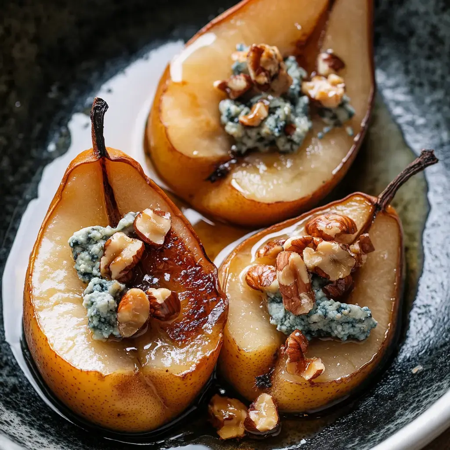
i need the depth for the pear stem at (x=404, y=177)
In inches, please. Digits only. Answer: 11.5
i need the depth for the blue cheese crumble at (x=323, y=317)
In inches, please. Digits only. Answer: 10.6
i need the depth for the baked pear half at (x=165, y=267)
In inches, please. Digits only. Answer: 10.6
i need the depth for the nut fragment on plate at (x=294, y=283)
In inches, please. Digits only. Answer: 10.5
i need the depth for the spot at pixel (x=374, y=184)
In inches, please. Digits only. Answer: 13.2
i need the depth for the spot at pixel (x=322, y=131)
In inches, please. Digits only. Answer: 12.3
